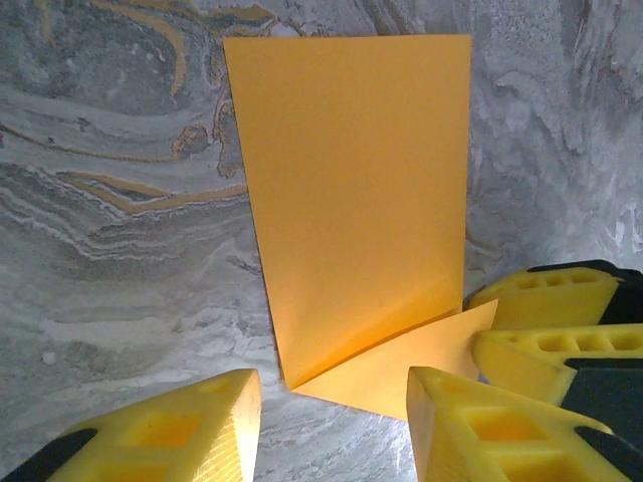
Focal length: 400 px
(1) From this vantage point, how far off is the table seen at (110, 251) (centimeters)?
Solution: From the lens, the table seen at (110, 251) is about 9 centimetres away.
(2) What is the depth value of the point at (347, 41) (centimeters)?
Solution: The distance between the camera and the point at (347, 41) comes out to 12 centimetres.
(3) Between the point at (274, 404) and the table seen at (110, 251), how far is it (centimeters)?
Solution: The segment joining the table seen at (110, 251) and the point at (274, 404) has a length of 7 centimetres.
(4) what is distance of the point at (343, 416) to the camera
Give it in centimeters.
Solution: The point at (343, 416) is at a depth of 15 centimetres.
(5) The point at (329, 124) is how far from the camera (centimeters)?
Solution: From the viewpoint of this photo, the point at (329, 124) is 12 centimetres away.
